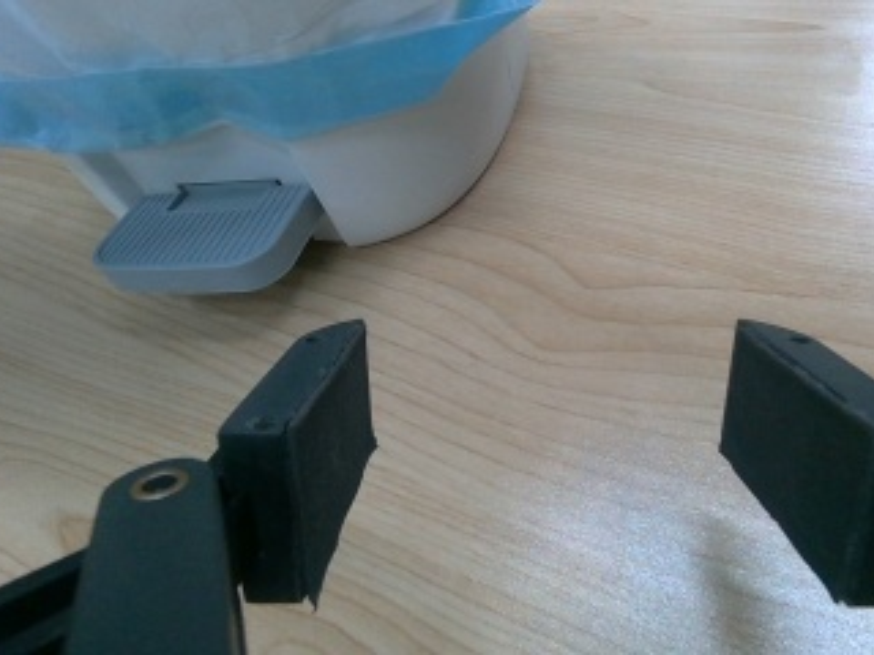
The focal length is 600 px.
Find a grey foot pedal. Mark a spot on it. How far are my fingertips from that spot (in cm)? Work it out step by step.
Where the fingertips would meet: pixel (543, 361), depth ≈ 11.2 cm
Grey foot pedal: pixel (214, 238), depth ≈ 17.7 cm
Forward = object depth − fingertip depth = 17.7 − 11.2 = 6.5 cm
Right of the fingertips ≈ -9.3 cm
Down from the fingertips ≈ -3.3 cm
Straight-line distance = √(forward² + right² + down²) = √(6.5² + (-9.3)² + (-3.3)²) = 11.8 cm
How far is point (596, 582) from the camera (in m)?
0.126
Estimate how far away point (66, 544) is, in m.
0.158
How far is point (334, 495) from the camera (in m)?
0.083
